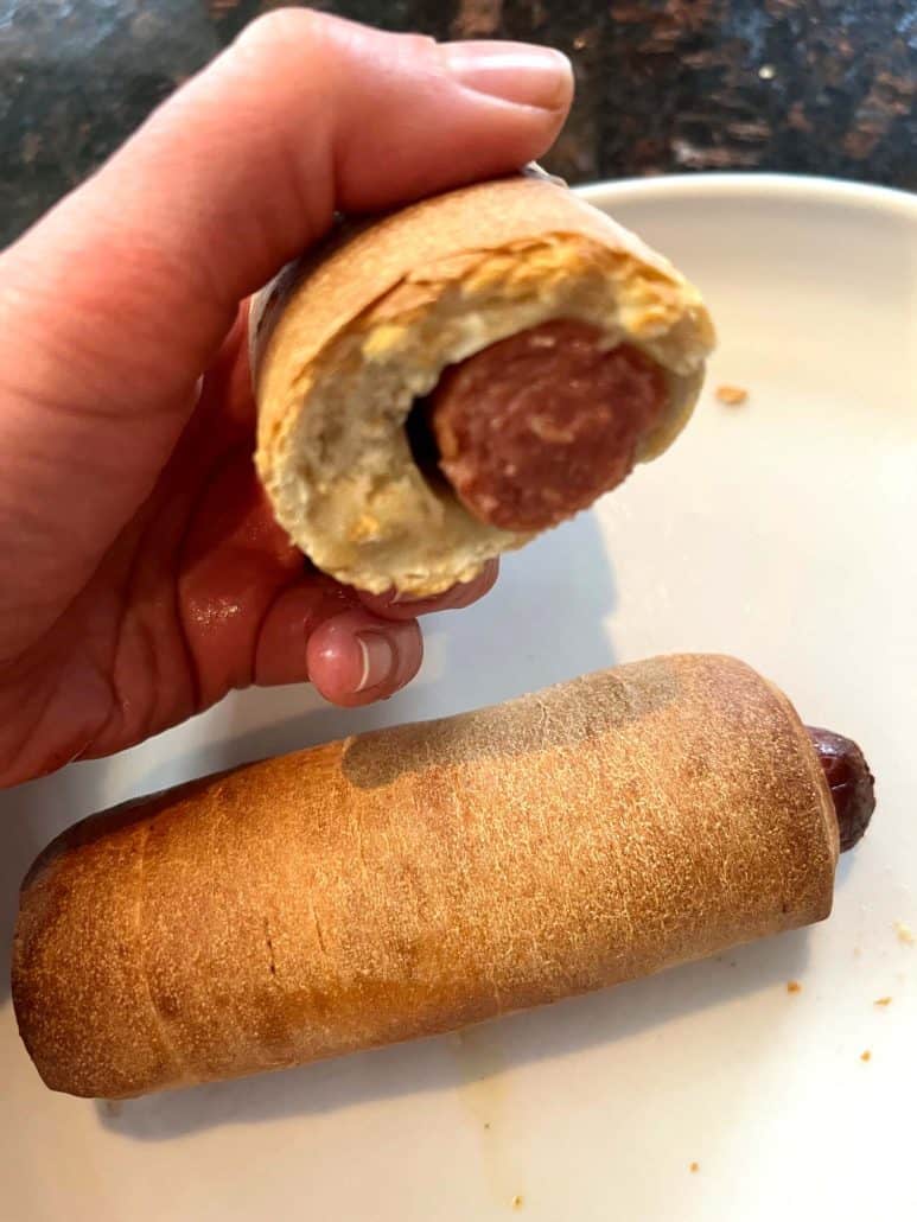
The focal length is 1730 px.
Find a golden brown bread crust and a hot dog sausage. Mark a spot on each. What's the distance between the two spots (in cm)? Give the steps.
Golden brown bread crust: pixel (424, 882), depth ~ 22.6 cm
Hot dog sausage: pixel (545, 421), depth ~ 18.6 cm
Offset across the image ~ 5.8 cm
Depth offset = 22.6 - 18.6 = 4.0 cm
Straight-line distance = sqrt(offset across the image**2 + depth offset**2) = sqrt(5.8**2 + 4.0**2) = 7.0 cm
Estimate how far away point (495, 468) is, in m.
0.189
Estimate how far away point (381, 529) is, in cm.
19.6
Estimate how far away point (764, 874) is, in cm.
22.9
